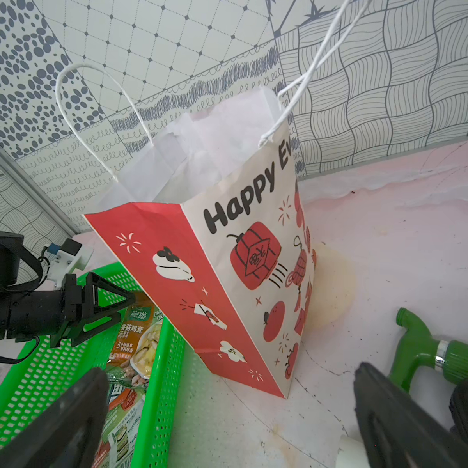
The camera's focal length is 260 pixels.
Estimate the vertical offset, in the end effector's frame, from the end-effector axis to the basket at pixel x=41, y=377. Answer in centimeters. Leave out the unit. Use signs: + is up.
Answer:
-26.8
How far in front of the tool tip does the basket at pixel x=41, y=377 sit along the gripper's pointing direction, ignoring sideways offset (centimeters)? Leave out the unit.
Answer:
18.9
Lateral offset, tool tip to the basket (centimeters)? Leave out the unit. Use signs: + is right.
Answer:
-27.6
